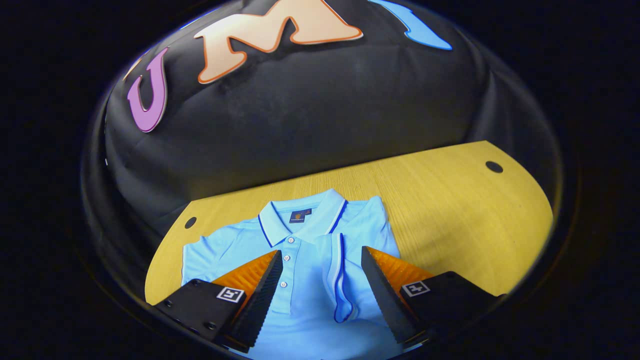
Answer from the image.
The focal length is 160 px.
Operator: Which is the far one, the spot at x=350, y=203 or the light blue polo shirt near x=299, y=280?
Robot: That would be the spot at x=350, y=203.
Operator: I want the one farther from the camera, the wooden table near x=449, y=200 or the folded sleeve near x=351, y=280.
Robot: That would be the wooden table.
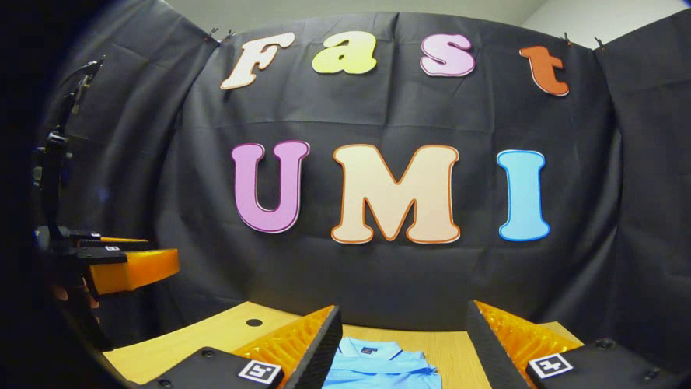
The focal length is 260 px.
Operator: Which is the far one, the shirt near x=382, y=381 or the spot at x=517, y=244?
Robot: That would be the spot at x=517, y=244.
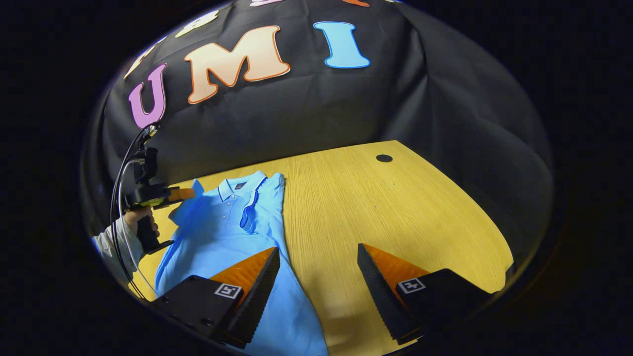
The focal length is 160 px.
Operator: Which is the far one, the wooden table near x=376, y=207 or the spot at x=198, y=201?
Robot: That would be the spot at x=198, y=201.
